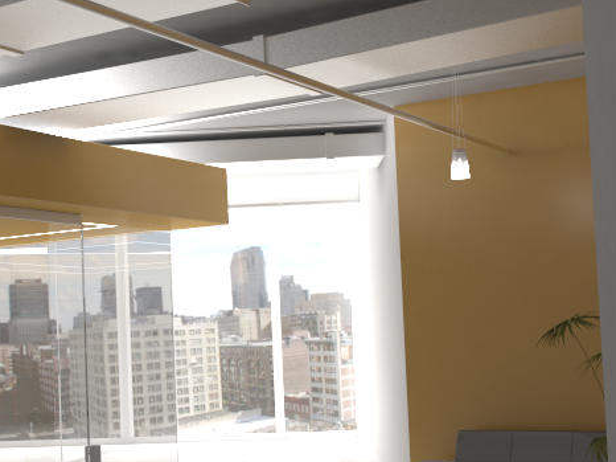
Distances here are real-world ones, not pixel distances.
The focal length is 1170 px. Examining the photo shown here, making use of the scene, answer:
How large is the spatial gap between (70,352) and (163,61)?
3.84 metres

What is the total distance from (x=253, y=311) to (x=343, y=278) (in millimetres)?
1773

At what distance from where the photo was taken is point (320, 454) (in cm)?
1848

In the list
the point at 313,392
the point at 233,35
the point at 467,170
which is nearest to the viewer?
the point at 233,35

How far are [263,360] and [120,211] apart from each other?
943cm

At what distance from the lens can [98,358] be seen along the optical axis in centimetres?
1293

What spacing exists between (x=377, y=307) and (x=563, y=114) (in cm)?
485

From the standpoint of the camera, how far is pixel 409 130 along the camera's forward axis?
1391 centimetres

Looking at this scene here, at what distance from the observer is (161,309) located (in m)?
14.1

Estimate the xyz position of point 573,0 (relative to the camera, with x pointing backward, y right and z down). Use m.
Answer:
(-8.60, 1.85, -1.62)

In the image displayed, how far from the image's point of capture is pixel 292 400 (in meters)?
21.7

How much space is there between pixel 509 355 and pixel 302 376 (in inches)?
352

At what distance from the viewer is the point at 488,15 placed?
29.2ft

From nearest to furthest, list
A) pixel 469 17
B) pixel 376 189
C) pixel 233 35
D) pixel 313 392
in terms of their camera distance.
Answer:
pixel 469 17 < pixel 233 35 < pixel 376 189 < pixel 313 392

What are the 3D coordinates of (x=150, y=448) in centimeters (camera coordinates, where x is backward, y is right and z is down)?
(-1365, -186, 256)

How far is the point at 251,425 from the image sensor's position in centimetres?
2160

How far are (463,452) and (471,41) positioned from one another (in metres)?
5.25

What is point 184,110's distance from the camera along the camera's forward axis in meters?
11.2

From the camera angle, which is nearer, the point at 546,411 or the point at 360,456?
the point at 546,411

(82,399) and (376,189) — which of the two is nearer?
(82,399)

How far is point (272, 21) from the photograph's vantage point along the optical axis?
33.0 ft

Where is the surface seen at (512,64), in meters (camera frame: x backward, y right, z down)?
(-12.20, 2.04, -1.67)

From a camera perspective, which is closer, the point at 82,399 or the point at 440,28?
the point at 440,28
